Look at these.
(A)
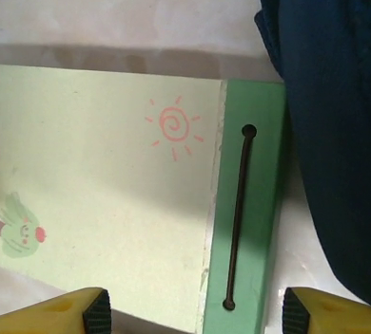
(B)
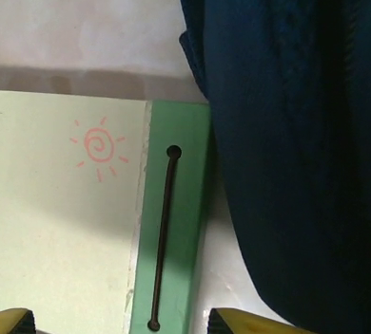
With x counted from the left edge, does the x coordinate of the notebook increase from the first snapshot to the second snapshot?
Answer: No.
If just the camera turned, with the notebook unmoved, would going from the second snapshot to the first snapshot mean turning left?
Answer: Yes.
